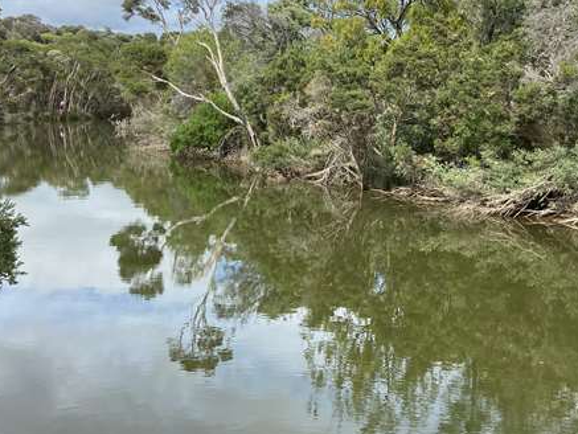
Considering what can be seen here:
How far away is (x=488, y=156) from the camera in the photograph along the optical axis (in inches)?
797

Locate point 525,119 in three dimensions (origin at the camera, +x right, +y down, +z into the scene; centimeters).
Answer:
(680, -281, 2060)

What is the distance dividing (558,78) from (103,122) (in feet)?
187

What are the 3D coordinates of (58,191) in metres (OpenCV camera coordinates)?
(-8.74, -0.99, 26.90)

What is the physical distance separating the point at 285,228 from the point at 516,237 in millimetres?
6014

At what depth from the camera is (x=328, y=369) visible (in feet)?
32.0

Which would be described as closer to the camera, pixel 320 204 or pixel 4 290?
pixel 4 290

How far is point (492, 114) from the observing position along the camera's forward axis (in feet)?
67.6

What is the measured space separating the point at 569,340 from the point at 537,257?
5.33 m

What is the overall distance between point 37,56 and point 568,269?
184 feet

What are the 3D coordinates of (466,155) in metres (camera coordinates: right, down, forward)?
(5.39, -1.89, 21.85)

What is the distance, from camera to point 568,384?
9.31 metres

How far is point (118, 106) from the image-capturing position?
73.2m

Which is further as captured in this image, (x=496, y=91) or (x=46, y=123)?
(x=46, y=123)

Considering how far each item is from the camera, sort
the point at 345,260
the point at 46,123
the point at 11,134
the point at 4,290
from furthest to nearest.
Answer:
the point at 46,123
the point at 11,134
the point at 345,260
the point at 4,290

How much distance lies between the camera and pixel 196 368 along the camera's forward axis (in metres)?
9.74

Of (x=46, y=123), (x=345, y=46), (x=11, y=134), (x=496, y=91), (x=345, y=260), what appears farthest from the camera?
(x=46, y=123)

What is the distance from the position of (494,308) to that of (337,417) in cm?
510

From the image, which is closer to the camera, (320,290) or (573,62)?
(320,290)

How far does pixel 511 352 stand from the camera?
10.5 meters

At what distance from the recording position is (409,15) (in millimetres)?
24871

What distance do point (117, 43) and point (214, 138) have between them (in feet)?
131

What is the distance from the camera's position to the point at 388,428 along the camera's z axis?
8.08 metres
